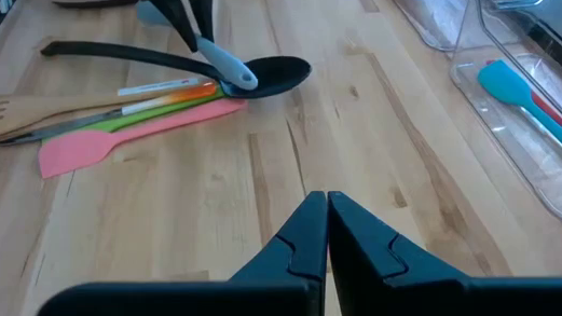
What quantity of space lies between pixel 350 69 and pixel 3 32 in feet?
1.53

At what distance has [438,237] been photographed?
0.941 feet

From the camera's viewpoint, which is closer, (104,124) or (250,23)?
(104,124)

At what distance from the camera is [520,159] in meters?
0.33

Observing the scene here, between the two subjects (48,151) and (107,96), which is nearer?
(48,151)

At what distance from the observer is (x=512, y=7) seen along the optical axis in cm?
39.1

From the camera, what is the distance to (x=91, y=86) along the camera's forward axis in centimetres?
41.4

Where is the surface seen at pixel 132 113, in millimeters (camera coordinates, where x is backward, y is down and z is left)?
(-379, -47, 157)

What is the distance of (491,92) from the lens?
389 millimetres

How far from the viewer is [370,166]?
13.15 inches

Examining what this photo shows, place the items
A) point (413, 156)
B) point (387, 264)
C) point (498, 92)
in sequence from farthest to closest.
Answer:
point (498, 92)
point (413, 156)
point (387, 264)

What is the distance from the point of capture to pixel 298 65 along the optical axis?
0.39m

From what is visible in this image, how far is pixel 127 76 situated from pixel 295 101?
20.4 cm

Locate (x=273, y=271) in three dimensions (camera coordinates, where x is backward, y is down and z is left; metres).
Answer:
(-0.061, 0.019, 0.001)

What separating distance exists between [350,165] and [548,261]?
18.0 cm

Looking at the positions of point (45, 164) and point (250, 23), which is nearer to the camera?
point (45, 164)

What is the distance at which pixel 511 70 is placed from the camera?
1.279ft

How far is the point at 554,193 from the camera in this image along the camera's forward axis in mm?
308

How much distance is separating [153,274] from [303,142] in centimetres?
17.8

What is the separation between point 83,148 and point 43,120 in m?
0.07

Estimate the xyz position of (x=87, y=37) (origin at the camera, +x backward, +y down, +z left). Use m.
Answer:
(-0.478, -0.162, 0.257)

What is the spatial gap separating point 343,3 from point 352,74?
17.1 centimetres

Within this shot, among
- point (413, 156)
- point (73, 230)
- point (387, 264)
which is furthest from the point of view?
point (413, 156)
